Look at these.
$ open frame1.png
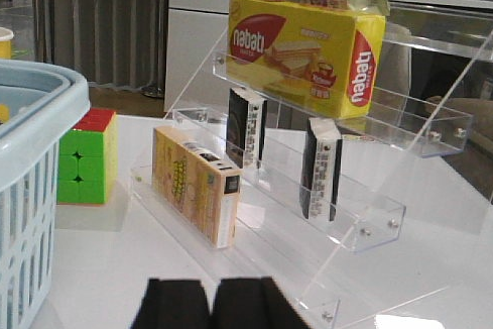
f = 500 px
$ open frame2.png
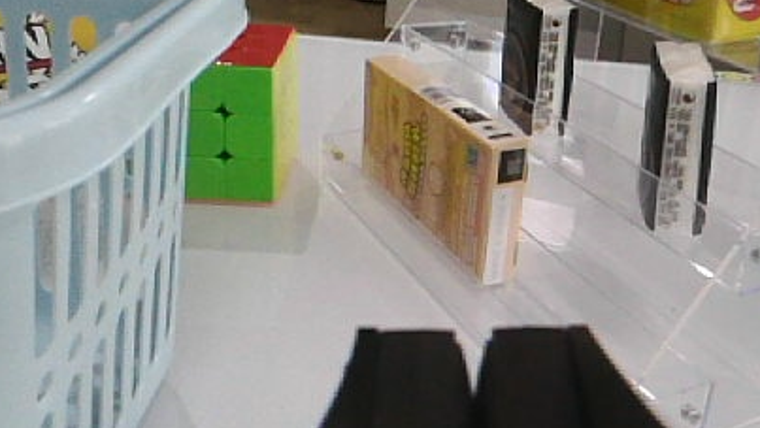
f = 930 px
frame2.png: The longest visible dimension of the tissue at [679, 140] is 83 millimeters.
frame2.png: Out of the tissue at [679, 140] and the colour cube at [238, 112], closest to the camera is the tissue.
